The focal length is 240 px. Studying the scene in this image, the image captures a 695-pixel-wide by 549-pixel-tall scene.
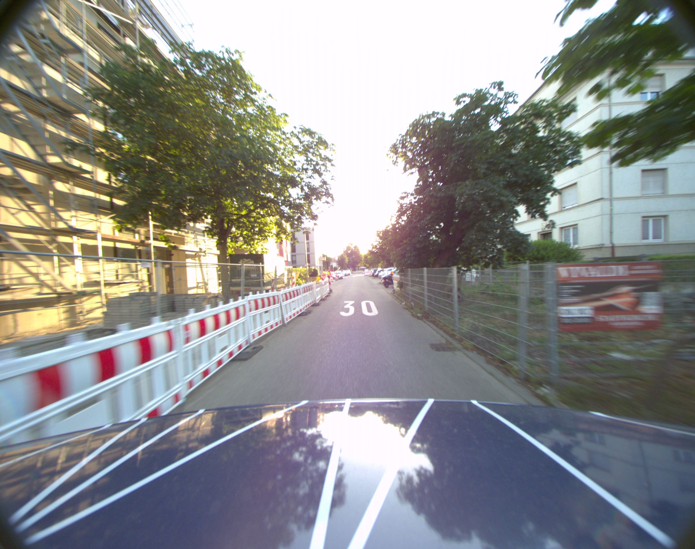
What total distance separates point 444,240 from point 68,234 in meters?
12.9

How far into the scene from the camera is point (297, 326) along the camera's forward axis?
792cm

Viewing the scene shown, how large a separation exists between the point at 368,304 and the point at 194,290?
1195 cm

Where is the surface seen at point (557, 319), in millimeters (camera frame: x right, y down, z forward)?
(2565, 520, 2995)

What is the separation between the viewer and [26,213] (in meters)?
7.03

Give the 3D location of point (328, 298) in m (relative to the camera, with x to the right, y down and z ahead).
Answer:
(-1.32, 1.31, 15.36)

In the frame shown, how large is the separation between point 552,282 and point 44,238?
13.6 metres

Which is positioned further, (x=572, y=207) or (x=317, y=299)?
(x=572, y=207)

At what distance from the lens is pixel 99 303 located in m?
10.1

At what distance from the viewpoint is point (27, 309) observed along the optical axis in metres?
7.91

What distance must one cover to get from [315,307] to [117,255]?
9.21m

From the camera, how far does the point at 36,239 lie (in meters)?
8.04

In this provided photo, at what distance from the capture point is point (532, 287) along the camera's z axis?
300 centimetres

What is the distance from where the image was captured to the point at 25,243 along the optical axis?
8.00 meters

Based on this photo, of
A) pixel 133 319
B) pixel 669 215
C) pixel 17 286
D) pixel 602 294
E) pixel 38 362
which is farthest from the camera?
pixel 669 215

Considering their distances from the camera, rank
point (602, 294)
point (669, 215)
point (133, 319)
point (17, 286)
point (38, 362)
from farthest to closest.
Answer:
point (669, 215), point (17, 286), point (133, 319), point (38, 362), point (602, 294)

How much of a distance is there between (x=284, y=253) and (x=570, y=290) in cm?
3937

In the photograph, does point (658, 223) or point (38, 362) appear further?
point (658, 223)

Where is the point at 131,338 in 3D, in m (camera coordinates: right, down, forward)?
(-6.13, 1.74, 6.89)

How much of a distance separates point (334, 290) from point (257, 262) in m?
8.66

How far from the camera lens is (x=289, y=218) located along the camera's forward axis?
11.3m

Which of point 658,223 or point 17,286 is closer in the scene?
point 17,286

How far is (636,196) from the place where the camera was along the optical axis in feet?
51.7
